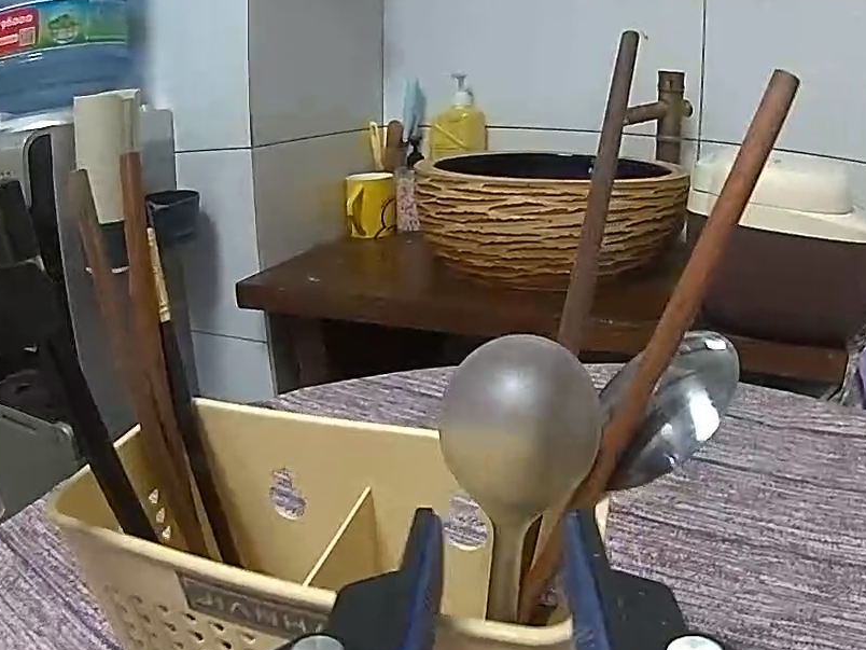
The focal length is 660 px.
> In a horizontally flipped copy of this photo, which side would the pale matte spoon at x=521, y=415 be on compared with the shiny metal spoon at x=701, y=381, left or right?
A. right
B. left
A
> If the image were mirrored left-to-right, which side would the shiny metal spoon at x=701, y=381 be on relative to the pale matte spoon at x=521, y=415, right or left?
A. left
B. right
A
